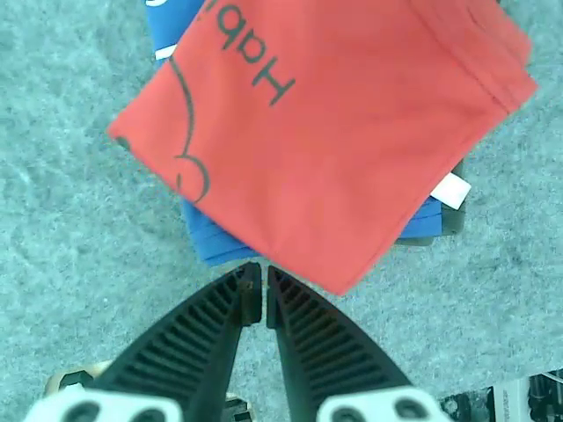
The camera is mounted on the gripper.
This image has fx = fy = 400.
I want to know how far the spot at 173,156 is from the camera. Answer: 19.3 cm
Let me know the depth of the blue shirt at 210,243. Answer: 21.1 cm
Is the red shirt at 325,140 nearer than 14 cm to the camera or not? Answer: no
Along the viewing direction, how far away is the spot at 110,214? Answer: 24.2 cm
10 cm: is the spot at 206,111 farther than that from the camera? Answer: yes
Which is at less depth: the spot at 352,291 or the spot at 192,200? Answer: the spot at 192,200
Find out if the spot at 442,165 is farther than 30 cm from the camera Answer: no
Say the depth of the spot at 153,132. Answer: 19.0 cm
